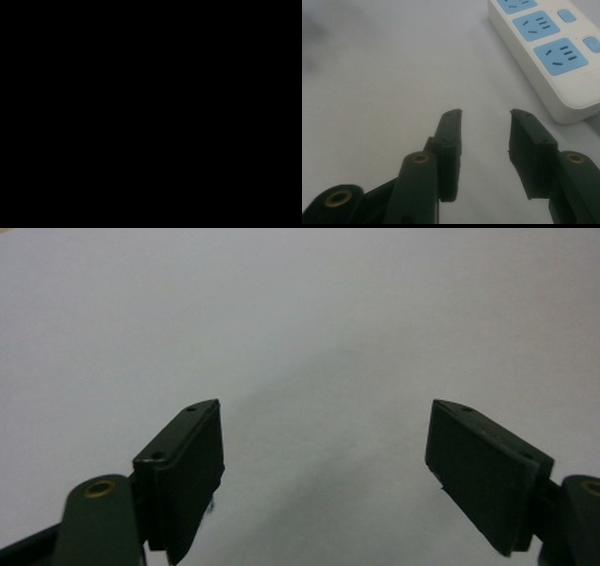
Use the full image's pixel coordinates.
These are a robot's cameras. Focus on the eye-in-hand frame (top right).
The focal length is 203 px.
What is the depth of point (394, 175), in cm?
16.6
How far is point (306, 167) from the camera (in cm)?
17.6
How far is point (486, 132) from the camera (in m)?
0.18
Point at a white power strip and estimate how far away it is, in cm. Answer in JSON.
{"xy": [569, 60], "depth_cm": 16.7}
